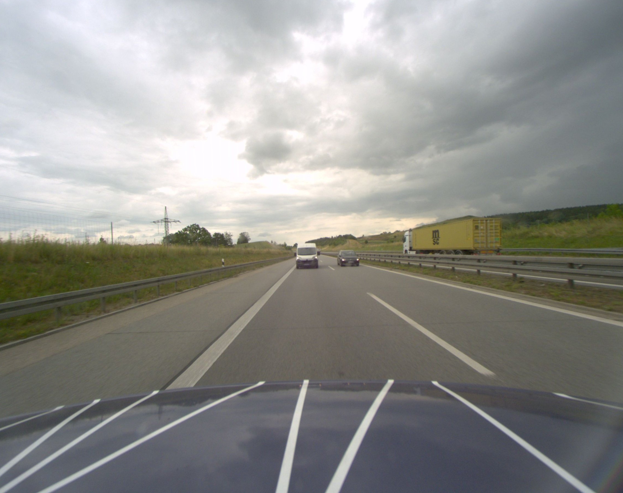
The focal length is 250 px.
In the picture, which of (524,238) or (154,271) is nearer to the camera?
(154,271)

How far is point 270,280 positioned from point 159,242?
9315mm

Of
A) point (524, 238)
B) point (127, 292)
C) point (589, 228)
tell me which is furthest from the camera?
point (589, 228)

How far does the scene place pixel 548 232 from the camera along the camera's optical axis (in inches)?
1090

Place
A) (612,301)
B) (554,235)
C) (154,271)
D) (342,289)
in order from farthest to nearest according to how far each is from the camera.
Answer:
(554,235)
(154,271)
(342,289)
(612,301)

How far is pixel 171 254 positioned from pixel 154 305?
9.21 meters

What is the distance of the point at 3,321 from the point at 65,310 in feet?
3.86

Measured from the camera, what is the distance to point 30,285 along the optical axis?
7093 millimetres

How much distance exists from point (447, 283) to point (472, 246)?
12309mm

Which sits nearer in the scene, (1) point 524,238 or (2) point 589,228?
(1) point 524,238

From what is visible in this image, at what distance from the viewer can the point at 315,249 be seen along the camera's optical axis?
90.1ft

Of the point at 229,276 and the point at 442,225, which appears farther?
the point at 442,225

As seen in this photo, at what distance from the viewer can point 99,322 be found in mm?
6507

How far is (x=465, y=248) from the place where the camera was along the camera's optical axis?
22.5 m

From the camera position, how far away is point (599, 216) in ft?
97.0

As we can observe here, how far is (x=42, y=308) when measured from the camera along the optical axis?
5417mm

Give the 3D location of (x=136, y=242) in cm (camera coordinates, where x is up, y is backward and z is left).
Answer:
(23, -1500, 1065)

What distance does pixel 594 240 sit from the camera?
22.8 m

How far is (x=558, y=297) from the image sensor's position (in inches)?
288

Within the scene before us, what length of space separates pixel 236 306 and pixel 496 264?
10.9 meters

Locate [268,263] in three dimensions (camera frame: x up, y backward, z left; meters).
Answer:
(-2.66, -38.75, 6.80)

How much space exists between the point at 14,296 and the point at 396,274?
1668 cm

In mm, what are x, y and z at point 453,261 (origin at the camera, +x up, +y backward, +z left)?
(-892, -14235, -7962)
